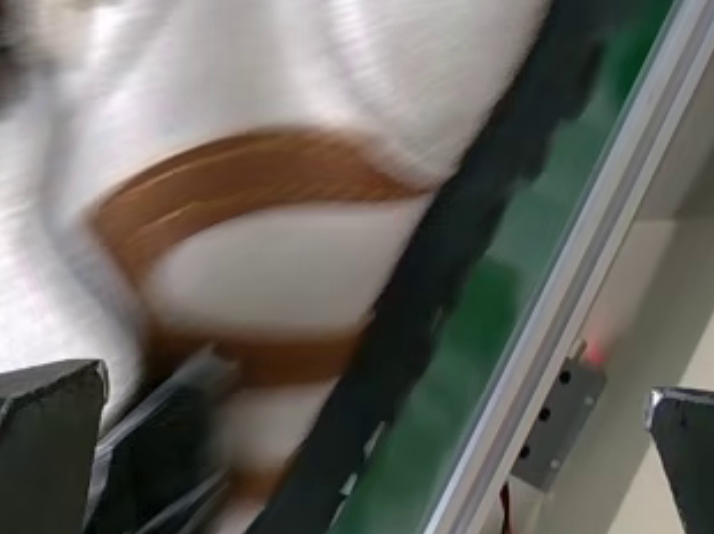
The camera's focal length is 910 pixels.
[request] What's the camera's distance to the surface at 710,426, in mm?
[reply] 95 millimeters
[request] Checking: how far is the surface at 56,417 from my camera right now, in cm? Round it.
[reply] 8 centimeters
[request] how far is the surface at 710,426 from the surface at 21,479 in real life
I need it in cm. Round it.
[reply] 7 centimeters
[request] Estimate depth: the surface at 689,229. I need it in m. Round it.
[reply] 0.41 meters
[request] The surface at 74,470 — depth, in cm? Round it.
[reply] 9 centimeters
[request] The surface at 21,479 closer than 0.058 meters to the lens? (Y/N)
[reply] N
